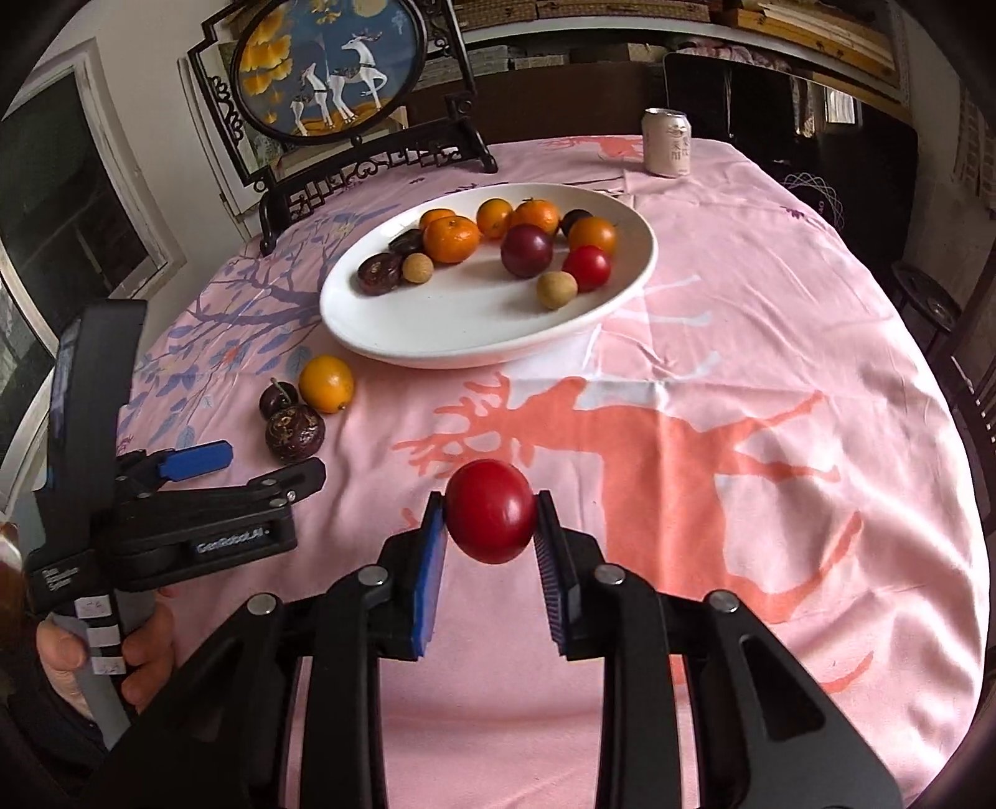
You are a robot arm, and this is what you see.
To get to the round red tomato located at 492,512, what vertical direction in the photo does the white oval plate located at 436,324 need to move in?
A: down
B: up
A: down
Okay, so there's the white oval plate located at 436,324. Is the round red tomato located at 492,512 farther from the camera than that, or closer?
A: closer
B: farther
A: closer
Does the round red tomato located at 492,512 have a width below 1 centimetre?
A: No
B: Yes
A: No
